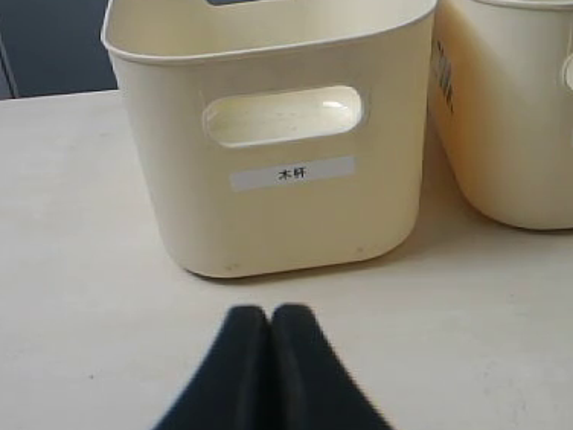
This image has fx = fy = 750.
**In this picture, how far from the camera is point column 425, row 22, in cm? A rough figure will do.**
~40 centimeters

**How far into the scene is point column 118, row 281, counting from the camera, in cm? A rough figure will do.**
~48 centimeters

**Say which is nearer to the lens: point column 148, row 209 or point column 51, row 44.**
point column 148, row 209

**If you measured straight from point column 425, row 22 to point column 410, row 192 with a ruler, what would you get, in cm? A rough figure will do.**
~11 centimeters

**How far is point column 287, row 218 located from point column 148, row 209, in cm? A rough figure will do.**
~15 centimeters

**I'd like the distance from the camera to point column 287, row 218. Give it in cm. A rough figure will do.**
~44 centimeters

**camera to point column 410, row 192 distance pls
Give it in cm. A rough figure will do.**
~46 centimeters

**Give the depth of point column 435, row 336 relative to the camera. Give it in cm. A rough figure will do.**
~41 centimeters

